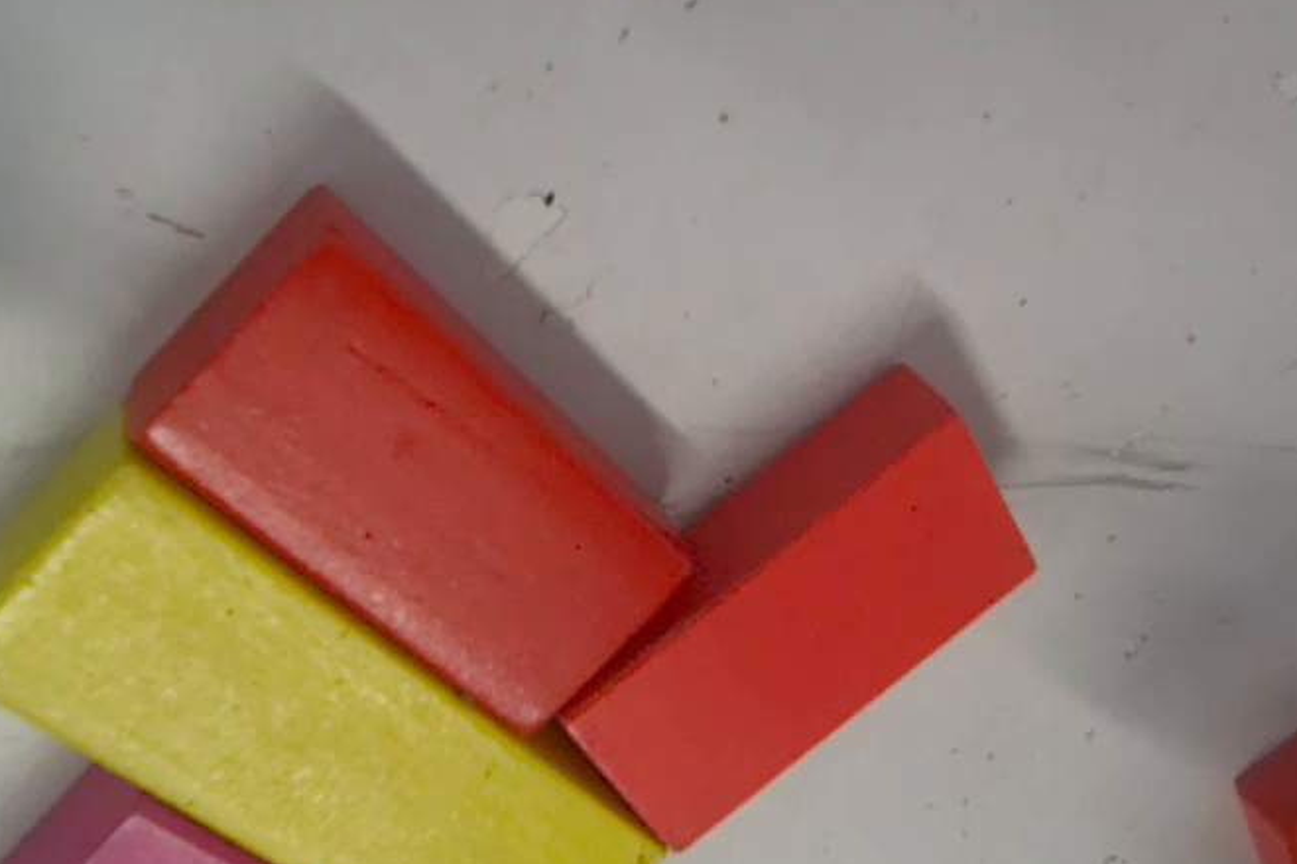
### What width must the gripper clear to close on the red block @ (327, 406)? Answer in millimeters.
Just about 30 millimeters.

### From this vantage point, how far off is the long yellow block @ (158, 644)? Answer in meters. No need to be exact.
Somewhere near 0.14 meters.

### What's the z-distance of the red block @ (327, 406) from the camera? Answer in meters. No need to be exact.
Roughly 0.14 meters.

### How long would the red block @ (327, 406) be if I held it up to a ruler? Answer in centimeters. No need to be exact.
My estimate is 6 centimeters.

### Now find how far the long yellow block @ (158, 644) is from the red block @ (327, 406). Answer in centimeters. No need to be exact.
Somewhere around 3 centimeters.

